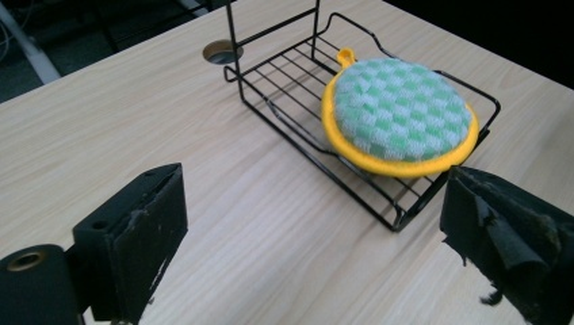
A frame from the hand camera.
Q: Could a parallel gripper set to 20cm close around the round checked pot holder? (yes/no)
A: yes
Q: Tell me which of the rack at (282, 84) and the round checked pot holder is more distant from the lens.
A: the rack
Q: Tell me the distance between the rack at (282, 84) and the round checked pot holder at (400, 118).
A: 15.2cm
